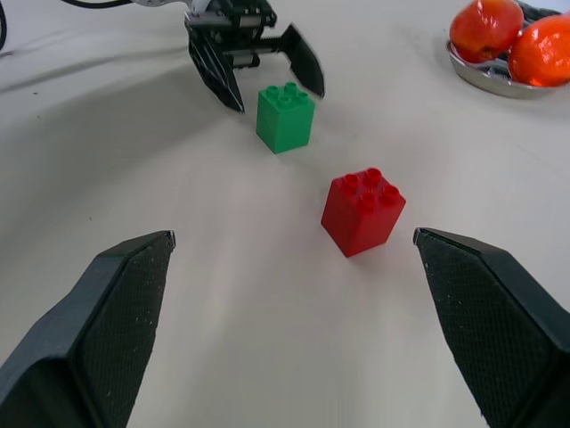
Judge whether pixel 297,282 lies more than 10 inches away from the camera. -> no
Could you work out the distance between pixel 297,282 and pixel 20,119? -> 24.8 centimeters
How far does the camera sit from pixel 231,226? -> 22.2 centimeters
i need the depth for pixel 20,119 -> 26.9 centimeters
